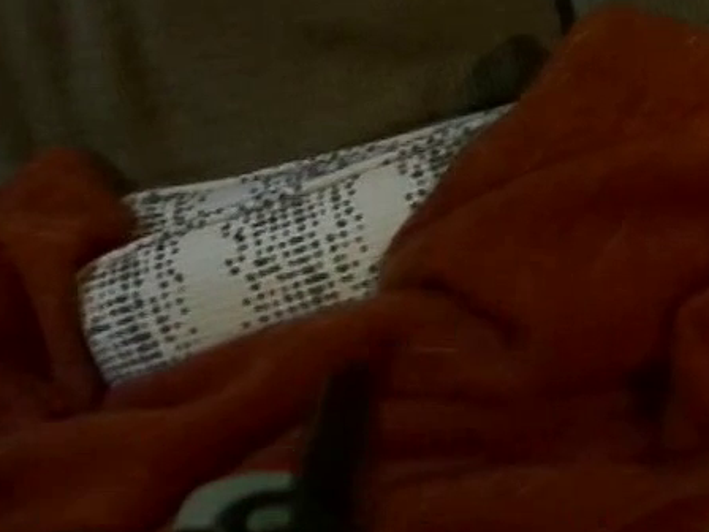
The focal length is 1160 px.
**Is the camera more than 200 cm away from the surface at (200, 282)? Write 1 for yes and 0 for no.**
0

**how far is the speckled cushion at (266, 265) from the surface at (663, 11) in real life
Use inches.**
12.9 in

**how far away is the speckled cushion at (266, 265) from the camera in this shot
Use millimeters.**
727 mm

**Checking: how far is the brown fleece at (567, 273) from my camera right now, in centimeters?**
63.3 cm

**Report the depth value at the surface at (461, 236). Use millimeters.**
647 mm

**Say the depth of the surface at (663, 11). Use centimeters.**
78.9 cm

